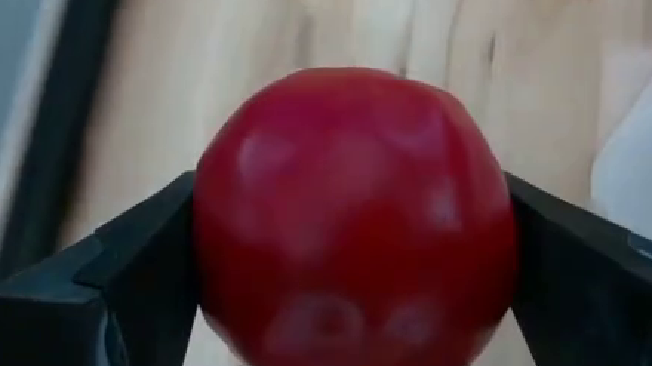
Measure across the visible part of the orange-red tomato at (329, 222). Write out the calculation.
True size ≈ 5.6 cm
Edges: (194, 222), (513, 222)
Size in pixels = 513 − 194 = 319 px
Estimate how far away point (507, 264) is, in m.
0.083
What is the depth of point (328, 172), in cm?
7.7
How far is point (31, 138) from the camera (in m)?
0.222
